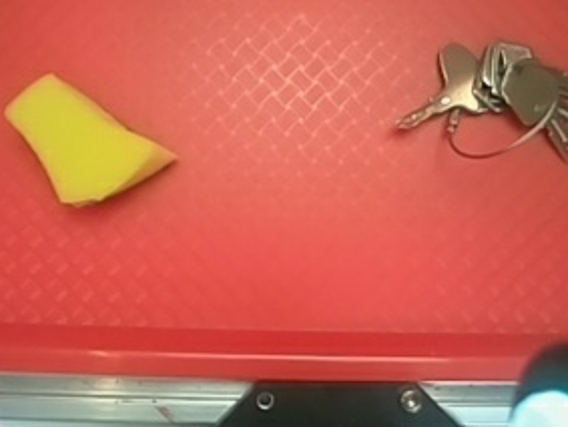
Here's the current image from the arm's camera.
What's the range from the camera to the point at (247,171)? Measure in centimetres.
29.3 cm
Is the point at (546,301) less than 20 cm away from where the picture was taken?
no
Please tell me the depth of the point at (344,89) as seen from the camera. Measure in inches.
11.6 in
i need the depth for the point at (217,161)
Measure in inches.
11.5 in
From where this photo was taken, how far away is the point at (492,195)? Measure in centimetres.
29.6 cm
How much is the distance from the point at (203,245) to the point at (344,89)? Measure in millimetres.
93 mm
